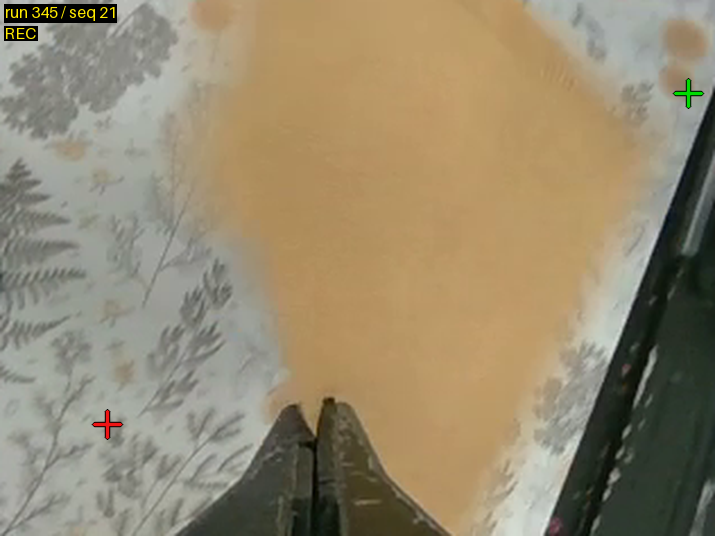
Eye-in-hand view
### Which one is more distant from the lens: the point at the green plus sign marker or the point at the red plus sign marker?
The point at the green plus sign marker is the farther one.

